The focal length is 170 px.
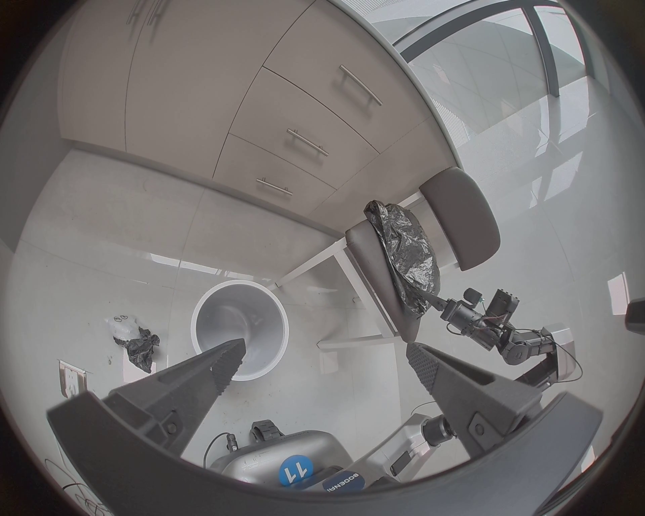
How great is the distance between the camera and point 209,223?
0.614 metres

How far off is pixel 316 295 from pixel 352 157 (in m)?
0.629

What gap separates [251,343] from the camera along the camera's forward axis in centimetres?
54.0

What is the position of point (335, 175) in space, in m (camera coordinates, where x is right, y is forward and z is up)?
(0.049, 0.617, 0.312)

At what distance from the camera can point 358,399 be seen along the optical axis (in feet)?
2.483

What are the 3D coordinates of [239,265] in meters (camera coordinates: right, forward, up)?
(-0.328, 0.647, -0.026)

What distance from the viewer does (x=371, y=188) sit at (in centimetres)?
68.7

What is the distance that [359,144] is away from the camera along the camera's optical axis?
1.636 feet

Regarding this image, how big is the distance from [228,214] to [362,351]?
990 millimetres

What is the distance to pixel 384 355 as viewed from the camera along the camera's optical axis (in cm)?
101.3

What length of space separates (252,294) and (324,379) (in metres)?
0.550

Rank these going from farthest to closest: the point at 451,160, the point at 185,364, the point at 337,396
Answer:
1. the point at 337,396
2. the point at 451,160
3. the point at 185,364

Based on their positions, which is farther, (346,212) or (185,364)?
(346,212)

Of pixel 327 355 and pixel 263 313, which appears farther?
pixel 327 355

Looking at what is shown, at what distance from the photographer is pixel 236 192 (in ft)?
2.289

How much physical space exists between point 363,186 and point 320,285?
51.9cm

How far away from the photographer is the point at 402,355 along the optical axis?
1.056 metres

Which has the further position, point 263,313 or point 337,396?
point 337,396

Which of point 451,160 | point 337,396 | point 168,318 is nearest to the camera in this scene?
point 168,318

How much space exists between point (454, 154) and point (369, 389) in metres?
1.204

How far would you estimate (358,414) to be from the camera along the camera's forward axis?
2.345ft

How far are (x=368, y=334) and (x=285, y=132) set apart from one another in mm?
1072

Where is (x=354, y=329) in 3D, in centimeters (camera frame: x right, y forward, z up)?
(18.1, 92.9, -39.8)
